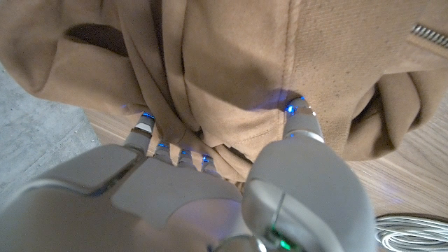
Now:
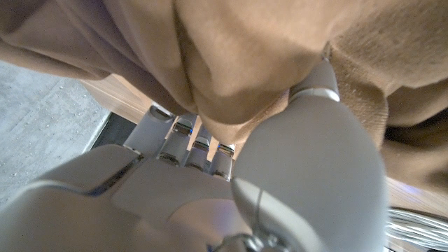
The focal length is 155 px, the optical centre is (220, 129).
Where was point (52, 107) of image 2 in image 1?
[62, 152]
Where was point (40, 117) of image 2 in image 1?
[49, 162]
